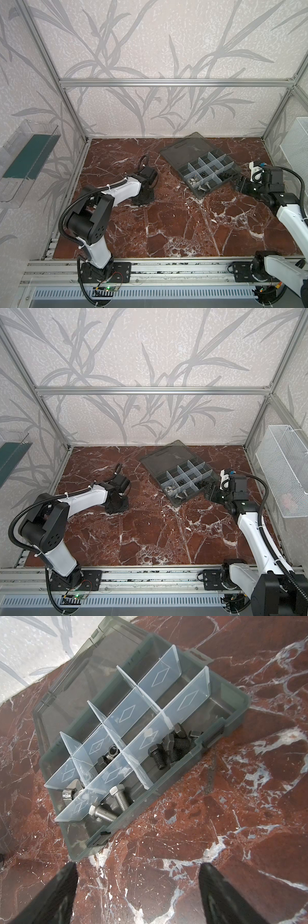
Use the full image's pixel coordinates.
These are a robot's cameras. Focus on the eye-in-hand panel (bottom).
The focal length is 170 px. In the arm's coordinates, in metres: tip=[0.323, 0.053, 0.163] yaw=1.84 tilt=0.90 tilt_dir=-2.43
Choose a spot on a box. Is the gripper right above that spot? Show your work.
Box: pixel (239, 704)
Going straight down, the gripper lands at: (190, 847)
Gap right in the picture ≈ 0.081 m
Gap up in the picture ≈ 0.155 m
Picture right, in the arm's axes = (cos(yaw), sin(yaw)) = (cos(1.84), sin(1.84)) = (-0.266, 0.964)
Picture up, in the arm's axes = (-sin(yaw), cos(yaw)) = (-0.964, -0.266)
Move = gap right × picture right + gap up × picture up = 0.081 × (-0.266, 0.964) + 0.155 × (-0.964, -0.266) = (-0.171, 0.037) m
New position = tip + move = (0.323, 0.053) + (-0.171, 0.037) = (0.152, 0.090) m
Length of the move = √((-0.171)² + 0.037²) = 0.175 m
Lined up (within 0.02 m)? 0.175 ≥ 0.02, so no
